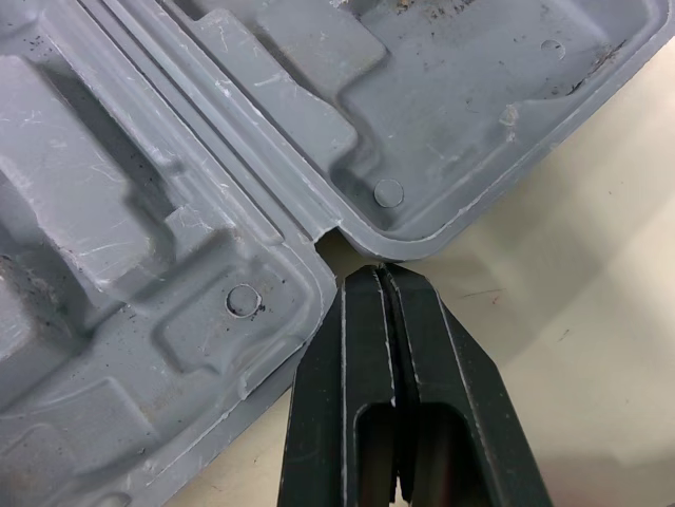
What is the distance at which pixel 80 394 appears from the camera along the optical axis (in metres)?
0.093

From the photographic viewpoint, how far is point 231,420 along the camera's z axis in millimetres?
86

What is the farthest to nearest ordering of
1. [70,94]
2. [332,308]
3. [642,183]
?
[642,183] > [70,94] > [332,308]

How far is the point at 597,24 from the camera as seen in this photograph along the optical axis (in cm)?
11.8

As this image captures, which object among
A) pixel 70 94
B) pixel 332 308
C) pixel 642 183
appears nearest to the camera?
pixel 332 308

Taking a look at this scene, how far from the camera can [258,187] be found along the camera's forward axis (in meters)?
0.093

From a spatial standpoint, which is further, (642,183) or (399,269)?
(642,183)

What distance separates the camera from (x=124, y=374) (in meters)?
0.095

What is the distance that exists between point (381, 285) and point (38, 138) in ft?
0.280

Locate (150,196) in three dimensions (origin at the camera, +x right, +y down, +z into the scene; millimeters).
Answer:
(-45, -15, 98)

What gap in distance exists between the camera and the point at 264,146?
9.3 cm

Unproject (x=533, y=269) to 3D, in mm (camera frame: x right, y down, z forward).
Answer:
(54, 3, 115)

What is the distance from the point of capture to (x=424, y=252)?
9.0cm

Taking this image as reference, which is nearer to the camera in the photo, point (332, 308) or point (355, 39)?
point (332, 308)

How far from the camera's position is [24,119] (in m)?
0.096

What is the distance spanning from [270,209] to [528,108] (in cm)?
6.3

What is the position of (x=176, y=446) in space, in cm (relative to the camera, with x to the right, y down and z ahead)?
(-3.4, 3.8, 8.6)

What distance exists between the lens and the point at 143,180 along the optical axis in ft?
0.326

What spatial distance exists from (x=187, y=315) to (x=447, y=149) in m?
0.078

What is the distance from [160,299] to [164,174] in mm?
29

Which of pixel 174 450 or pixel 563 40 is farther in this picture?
pixel 563 40

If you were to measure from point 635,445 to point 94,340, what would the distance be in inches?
5.32

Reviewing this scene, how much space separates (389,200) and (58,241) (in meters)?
0.075
